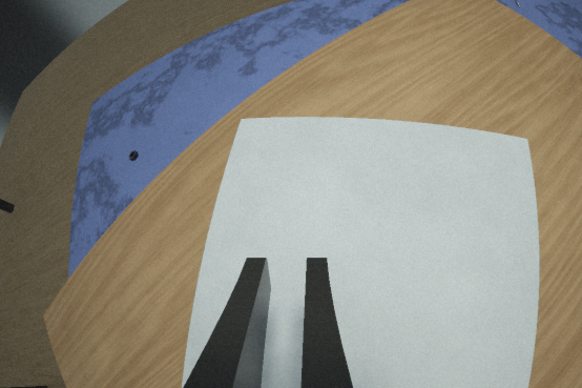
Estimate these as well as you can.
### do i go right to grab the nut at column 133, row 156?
no

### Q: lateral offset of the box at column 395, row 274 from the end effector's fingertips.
Close to 2.0 inches right.

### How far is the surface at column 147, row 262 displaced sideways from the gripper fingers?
5.4 inches left, roughly.

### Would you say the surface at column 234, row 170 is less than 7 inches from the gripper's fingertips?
yes

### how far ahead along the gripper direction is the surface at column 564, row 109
Approx. 5.8 inches.

